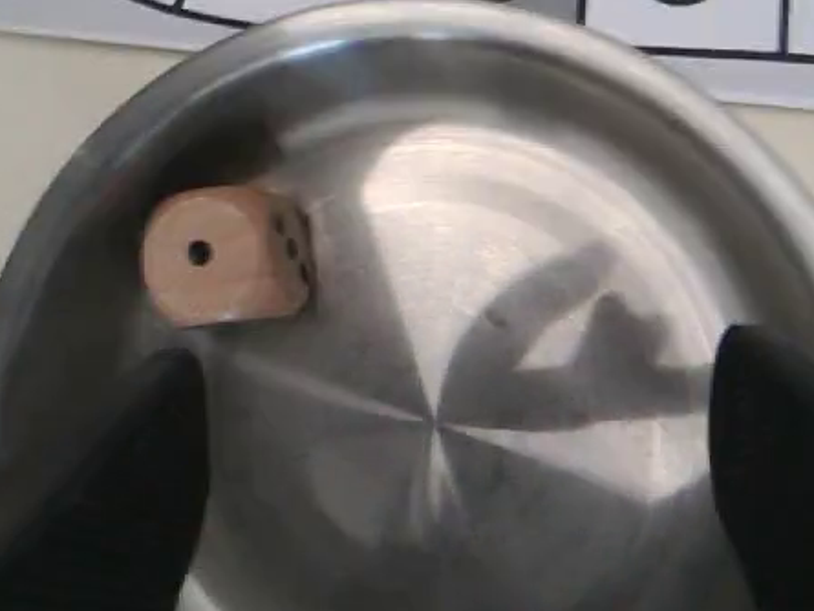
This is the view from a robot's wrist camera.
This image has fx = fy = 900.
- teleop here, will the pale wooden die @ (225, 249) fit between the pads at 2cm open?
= No
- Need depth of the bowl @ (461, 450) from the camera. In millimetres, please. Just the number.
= 210
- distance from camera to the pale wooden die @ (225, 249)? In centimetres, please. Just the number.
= 19.3
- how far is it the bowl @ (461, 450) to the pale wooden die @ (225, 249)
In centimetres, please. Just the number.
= 7.2
